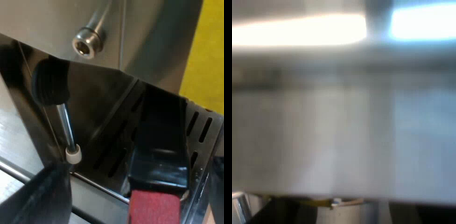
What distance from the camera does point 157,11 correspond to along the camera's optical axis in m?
0.084

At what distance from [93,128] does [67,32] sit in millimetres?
178

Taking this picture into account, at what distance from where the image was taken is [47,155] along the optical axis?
22.3 cm

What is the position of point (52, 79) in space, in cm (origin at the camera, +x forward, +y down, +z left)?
(16.0, -1.8, 3.3)

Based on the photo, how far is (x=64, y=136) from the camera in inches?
8.50

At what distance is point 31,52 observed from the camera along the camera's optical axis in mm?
161

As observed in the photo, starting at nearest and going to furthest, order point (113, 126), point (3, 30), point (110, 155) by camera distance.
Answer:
point (3, 30), point (110, 155), point (113, 126)

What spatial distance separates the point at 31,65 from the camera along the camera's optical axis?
6.54 inches

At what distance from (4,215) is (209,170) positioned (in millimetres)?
227

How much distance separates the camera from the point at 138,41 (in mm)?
95

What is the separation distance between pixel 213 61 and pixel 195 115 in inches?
9.09

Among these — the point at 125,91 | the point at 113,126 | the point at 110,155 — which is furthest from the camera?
the point at 125,91

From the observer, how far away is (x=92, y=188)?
0.256m

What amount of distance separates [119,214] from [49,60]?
15.0 centimetres

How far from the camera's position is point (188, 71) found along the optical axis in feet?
0.305

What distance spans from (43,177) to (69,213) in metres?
0.030

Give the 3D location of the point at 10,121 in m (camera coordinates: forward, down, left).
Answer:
(0.304, 0.010, 0.105)

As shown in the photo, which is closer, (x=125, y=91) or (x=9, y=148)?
(x=9, y=148)

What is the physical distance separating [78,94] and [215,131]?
158 millimetres

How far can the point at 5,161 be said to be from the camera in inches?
10.93

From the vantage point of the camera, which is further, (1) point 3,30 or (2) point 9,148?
(2) point 9,148

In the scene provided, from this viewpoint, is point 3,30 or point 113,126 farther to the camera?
point 113,126

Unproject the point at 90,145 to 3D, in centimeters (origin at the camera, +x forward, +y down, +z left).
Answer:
(27.9, 3.3, 2.1)
